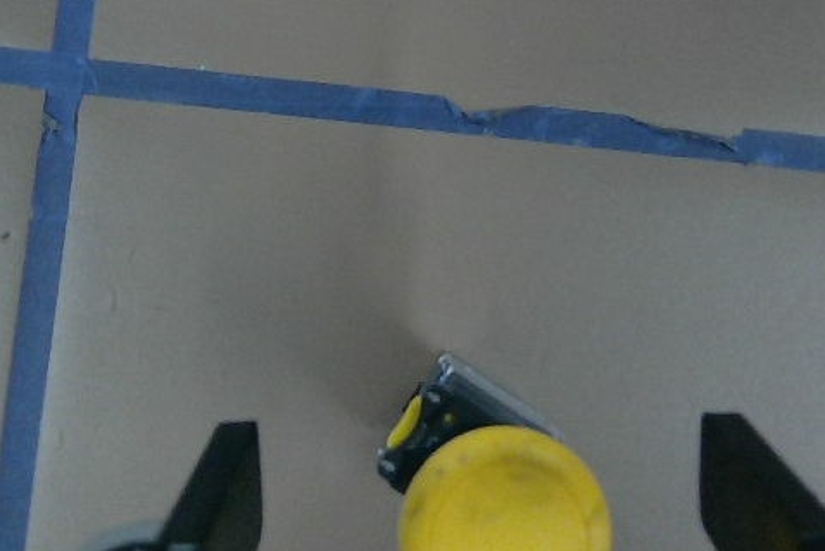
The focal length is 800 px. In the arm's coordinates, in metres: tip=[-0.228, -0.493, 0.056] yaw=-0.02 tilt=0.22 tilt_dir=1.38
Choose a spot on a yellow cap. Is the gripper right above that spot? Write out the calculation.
Yellow cap: at (503, 498)
Going straight down, the gripper lands at: (475, 445)
Gap right in the picture: about 0.003 m
Gap up in the picture: about -0.004 m
Picture right, in the arm's axes = (cos(yaw), sin(yaw)) = (cos(-0.02), sin(-0.02)) = (1.000, -0.020)
Picture up, in the arm's axes = (-sin(yaw), cos(yaw)) = (0.020, 1.000)
Move = gap right * picture right + gap up * picture up = 0.003 * (1.000, -0.020) + (-0.004) * (0.020, 1.000) = (0.003, -0.004) m
Target = tip + move = (-0.228, -0.493) + (0.003, -0.004) = (-0.225, -0.497) m
Length of the move = sqrt(0.003^2 + (-0.004)^2) = 0.005 m
Lined up (within 0.02 m)? 0.005 < 0.02, so yes
